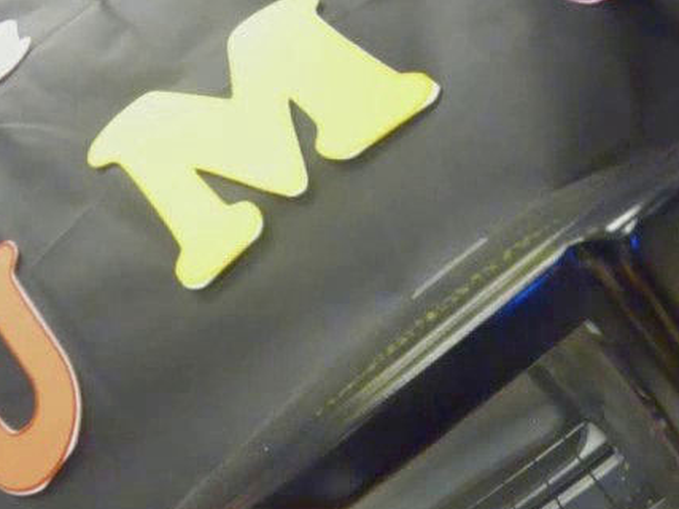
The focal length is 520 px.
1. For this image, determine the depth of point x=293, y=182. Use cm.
53.4 centimeters
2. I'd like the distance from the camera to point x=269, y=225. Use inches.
21.1 inches
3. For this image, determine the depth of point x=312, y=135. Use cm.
53.7 centimeters
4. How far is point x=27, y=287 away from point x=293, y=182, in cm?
37.7 centimeters
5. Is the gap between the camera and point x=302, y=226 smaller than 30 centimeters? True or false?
false
